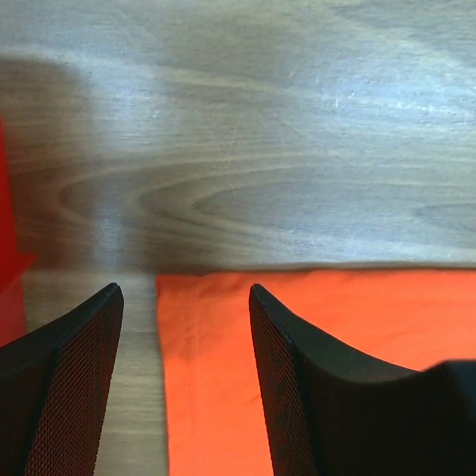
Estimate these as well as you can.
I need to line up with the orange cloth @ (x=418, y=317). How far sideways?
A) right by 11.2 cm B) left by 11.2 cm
A) right by 11.2 cm
